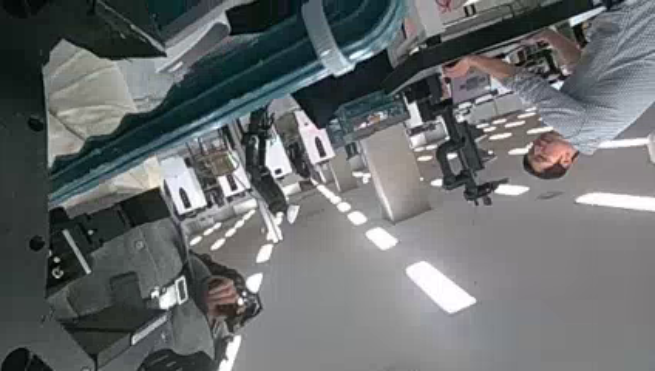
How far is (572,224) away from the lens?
3548mm

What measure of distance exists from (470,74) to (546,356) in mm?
1833

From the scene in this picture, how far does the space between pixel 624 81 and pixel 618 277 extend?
1.988 meters

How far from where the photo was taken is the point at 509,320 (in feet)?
8.373

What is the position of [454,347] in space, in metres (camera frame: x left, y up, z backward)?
(-0.941, -1.185, -2.501)

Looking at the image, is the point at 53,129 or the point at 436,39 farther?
the point at 436,39

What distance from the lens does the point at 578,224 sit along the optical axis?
11.494ft

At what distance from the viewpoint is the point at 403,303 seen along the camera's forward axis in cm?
330.1

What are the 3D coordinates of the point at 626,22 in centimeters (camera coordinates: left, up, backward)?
(-110.4, 62.3, -124.2)

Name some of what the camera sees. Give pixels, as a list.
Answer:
- grey-blue slotted plastic crate [203, 85]

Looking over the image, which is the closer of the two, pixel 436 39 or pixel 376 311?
pixel 436 39

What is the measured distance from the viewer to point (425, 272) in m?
3.756

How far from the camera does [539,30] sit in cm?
169.8

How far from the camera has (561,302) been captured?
2536 millimetres

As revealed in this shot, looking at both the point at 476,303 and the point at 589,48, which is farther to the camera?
the point at 476,303

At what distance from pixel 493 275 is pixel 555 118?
2220 mm

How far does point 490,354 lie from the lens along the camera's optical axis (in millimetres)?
2294

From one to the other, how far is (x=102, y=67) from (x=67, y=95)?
0.125 metres
